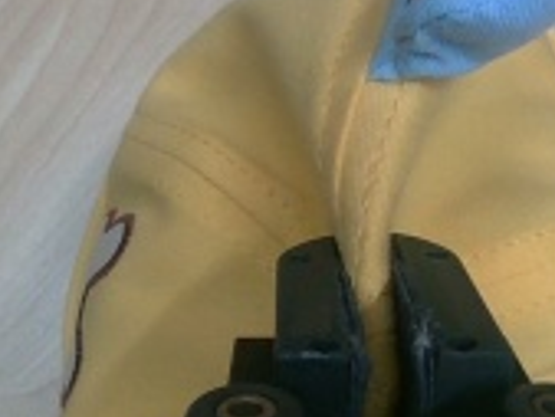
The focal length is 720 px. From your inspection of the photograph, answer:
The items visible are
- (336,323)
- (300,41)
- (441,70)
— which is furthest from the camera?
(300,41)

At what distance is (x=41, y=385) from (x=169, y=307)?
10.2 centimetres

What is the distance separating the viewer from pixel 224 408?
0.073 m

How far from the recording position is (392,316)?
0.096 metres

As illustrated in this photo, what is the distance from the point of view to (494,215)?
0.447 feet

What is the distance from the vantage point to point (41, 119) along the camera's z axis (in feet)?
0.791

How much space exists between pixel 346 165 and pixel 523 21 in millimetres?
32

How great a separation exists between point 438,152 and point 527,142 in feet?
0.079

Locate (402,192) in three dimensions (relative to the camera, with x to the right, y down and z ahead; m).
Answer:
(0.021, -0.003, 0.118)

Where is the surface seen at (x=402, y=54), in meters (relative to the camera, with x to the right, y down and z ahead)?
(0.019, -0.023, 0.111)

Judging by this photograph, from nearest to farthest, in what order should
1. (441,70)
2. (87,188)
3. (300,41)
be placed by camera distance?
(441,70) < (300,41) < (87,188)

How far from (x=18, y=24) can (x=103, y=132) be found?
0.049 metres

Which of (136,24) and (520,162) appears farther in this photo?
(136,24)

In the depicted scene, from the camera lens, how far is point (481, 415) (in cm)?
7.7

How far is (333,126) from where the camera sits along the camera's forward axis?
0.384 feet

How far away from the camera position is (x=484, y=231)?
0.439ft

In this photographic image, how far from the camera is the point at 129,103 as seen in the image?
0.778 feet

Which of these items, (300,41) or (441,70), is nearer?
(441,70)

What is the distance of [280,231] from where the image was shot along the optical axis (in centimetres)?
14.5

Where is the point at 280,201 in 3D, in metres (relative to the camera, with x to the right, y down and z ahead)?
(0.001, -0.001, 0.146)

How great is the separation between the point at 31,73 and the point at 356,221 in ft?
0.570

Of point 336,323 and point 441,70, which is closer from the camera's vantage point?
point 336,323
